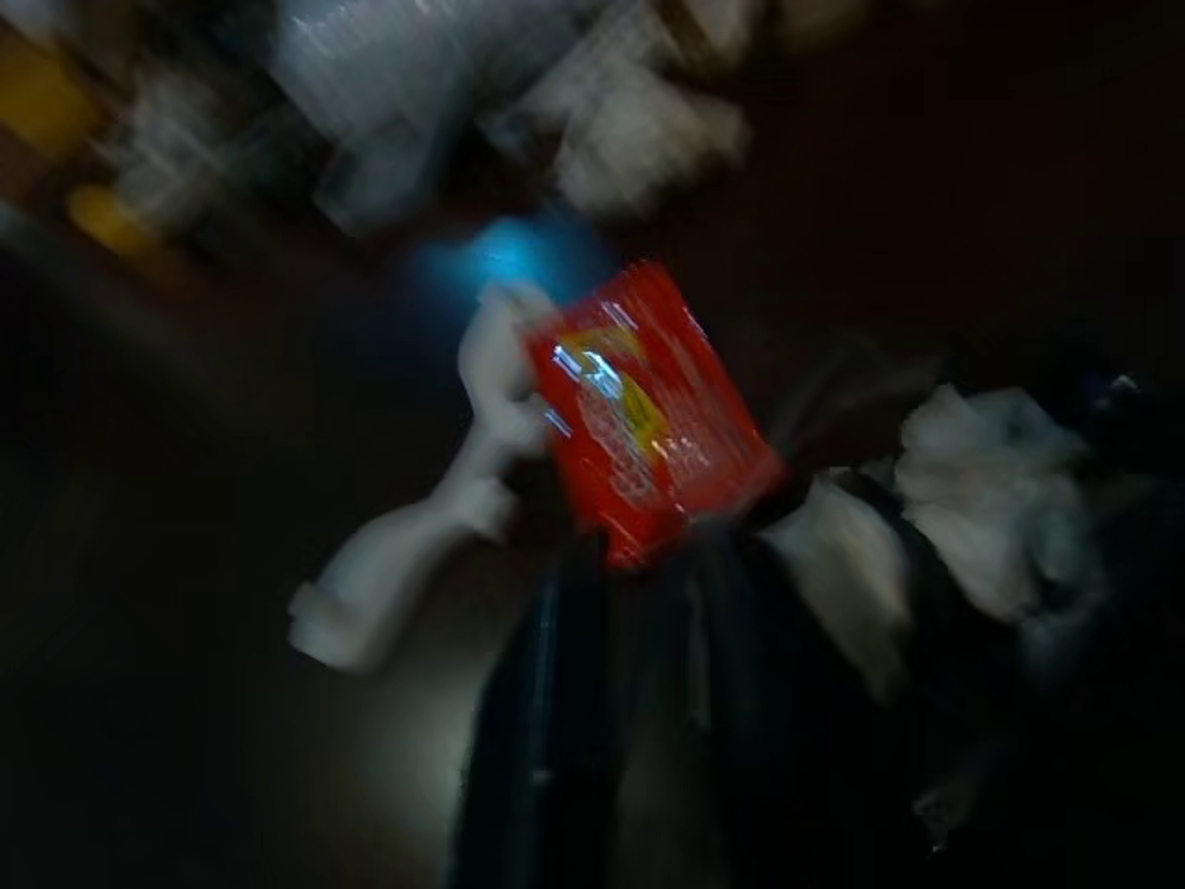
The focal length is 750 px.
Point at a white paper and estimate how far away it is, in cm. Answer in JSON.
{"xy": [982, 489], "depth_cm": 12.8}
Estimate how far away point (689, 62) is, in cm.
24.2
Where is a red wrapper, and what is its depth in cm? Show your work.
Position in the image: (648, 417)
Opposite edges: (557, 463), (723, 365)
Size in pixels = sqrt((723 - 557)**2 + (463 - 365)**2) = 193 px
Physical size ~ 4.6 cm
Depth = focal length * physical size / size in pixels = 750 * 4.6 / 193 = 17.9 cm
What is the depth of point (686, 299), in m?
0.205
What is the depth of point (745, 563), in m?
0.088
